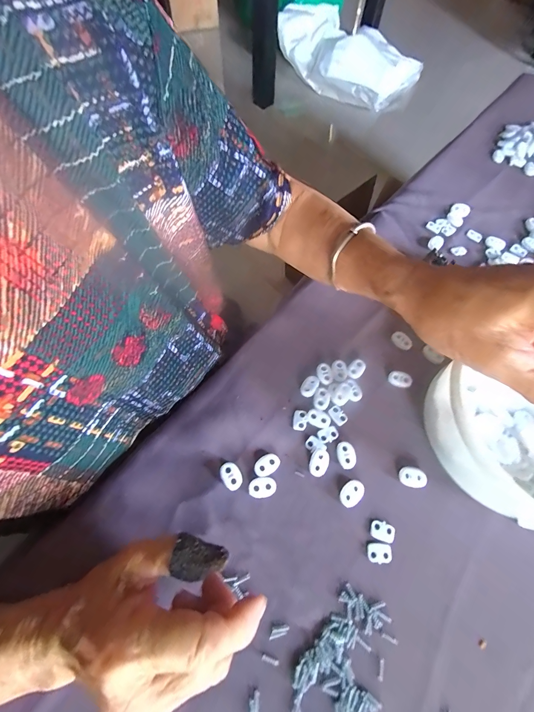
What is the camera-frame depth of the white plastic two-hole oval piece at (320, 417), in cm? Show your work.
Opposite edges: (307, 418), (330, 418)
Real size across the view ≈ 2.1 cm
Size in the image = 330 - 307 = 23 px
Focal length ≈ 290 px
Distance from the camera = focal length * real size / size in the image = 290 * 2.1 / 23 = 26.5 cm
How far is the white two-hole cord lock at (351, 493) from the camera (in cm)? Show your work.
Opposite edges: (352, 479), (352, 507)
Real size across the view ≈ 2.4 cm
Size in the image = 507 - 479 = 28 px
Distance from the camera = focal length * real size / size in the image = 290 * 2.4 / 28 = 24.9 cm
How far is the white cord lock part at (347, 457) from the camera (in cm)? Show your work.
Opposite edges: (343, 441), (349, 470)
Real size across the view ≈ 2.6 cm
Size in the image = sqrt((349 - 343)^2 + (470 - 441)^2) = 30 px
Distance from the camera = focal length * real size / size in the image = 290 * 2.6 / 30 = 25.1 cm
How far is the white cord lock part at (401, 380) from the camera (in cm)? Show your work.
Opposite edges: (387, 376), (412, 382)
Real size across the view ≈ 2.6 cm
Size in the image = sqrt((412 - 387)^2 + (382 - 376)^2) = 26 px
Distance from the camera = focal length * real size / size in the image = 290 * 2.6 / 26 = 29.0 cm
